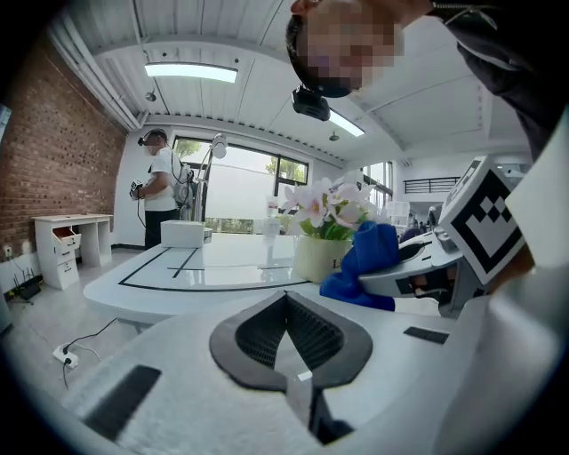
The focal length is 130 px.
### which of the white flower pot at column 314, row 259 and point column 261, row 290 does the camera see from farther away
The white flower pot at column 314, row 259.

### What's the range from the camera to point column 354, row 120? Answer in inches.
77.6 in.

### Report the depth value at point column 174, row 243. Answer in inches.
12.4 in.

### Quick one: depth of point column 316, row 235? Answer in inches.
8.8 in.

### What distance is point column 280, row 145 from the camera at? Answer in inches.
119.7 in.

